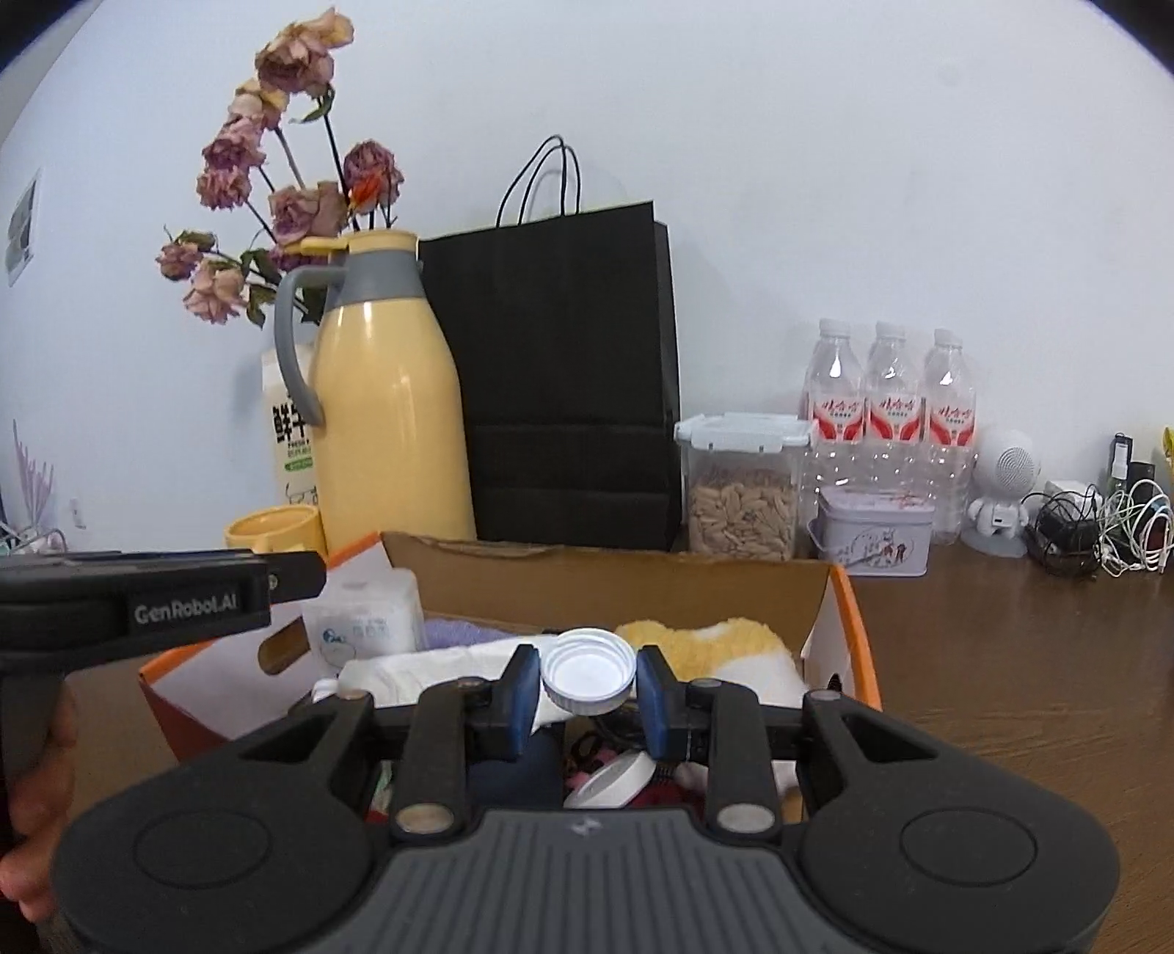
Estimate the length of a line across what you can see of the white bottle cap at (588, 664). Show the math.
Real size ≈ 2.2 cm
Edges: (588, 628), (588, 715)
Size in the image = 715 − 628 = 87 px
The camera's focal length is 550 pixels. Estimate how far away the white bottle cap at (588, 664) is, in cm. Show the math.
Distance = focal length × real size ÷ size in the image = 550 × 2.2 ÷ 87 = 13.9 cm
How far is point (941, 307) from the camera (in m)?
0.461
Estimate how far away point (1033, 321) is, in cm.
42.7
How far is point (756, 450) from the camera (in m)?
0.425
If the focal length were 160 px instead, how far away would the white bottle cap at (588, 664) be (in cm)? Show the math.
Distance = focal length × real size ÷ size in the image = 160 × 2.2 ÷ 87 = 4.0 cm
